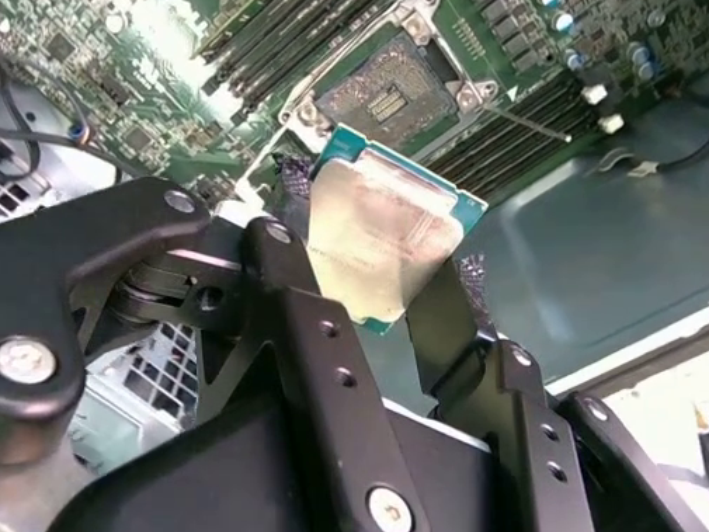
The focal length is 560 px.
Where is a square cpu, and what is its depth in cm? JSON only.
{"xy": [385, 222], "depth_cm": 14.3}
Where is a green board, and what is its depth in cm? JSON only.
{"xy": [63, 32], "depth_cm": 28.3}
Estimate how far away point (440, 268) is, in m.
0.152
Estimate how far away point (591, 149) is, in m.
0.309
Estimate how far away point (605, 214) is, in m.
0.273
